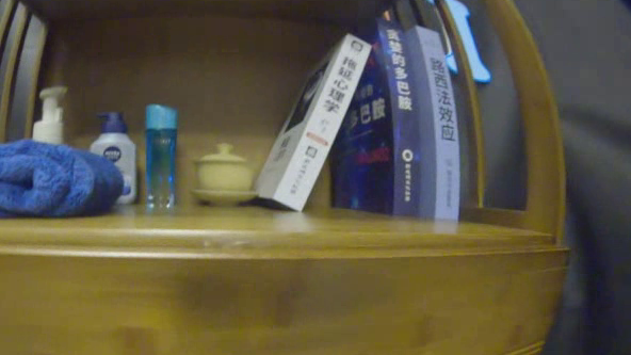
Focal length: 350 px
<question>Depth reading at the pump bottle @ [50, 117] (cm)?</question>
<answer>35.9</answer>
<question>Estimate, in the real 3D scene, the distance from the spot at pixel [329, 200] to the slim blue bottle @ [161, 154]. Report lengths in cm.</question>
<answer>26.3</answer>
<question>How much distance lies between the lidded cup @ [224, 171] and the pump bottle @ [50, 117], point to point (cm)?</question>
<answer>25.2</answer>
